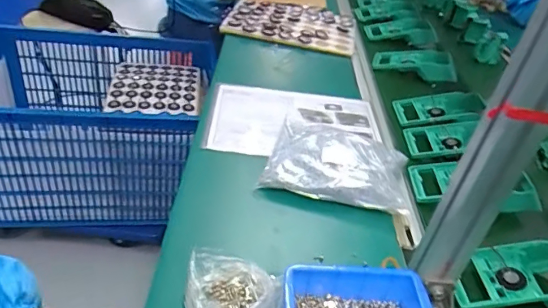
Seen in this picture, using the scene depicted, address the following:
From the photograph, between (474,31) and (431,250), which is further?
(474,31)

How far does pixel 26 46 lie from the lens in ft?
4.300

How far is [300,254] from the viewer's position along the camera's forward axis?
0.570 meters

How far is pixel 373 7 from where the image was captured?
1.316 m

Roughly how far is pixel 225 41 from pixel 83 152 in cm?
45.6

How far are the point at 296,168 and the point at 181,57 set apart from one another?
0.946m

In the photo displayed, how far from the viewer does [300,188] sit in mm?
626

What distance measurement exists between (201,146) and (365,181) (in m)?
0.256

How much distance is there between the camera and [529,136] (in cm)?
38.5

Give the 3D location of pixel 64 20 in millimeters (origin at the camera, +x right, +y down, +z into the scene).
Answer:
(-770, -492, 1646)

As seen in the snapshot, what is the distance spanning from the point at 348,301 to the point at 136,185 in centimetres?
87.3

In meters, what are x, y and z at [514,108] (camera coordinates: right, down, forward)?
(0.204, -0.038, 0.374)

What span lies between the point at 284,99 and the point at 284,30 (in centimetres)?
31.5

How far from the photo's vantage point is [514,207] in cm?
65.8

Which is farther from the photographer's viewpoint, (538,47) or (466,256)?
(466,256)

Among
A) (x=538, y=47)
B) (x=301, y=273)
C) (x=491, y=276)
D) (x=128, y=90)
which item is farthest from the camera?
(x=128, y=90)

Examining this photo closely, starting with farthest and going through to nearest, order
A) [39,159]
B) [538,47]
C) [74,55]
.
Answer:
1. [74,55]
2. [39,159]
3. [538,47]

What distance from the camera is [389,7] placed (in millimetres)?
1301

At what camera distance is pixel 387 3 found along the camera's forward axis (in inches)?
51.79

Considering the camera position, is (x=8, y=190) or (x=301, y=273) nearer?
(x=301, y=273)

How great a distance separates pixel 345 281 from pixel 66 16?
5.041 ft

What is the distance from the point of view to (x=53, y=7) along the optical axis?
158.4 centimetres

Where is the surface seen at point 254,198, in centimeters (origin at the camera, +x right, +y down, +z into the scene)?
(-2.7, 6.3, 62.6)
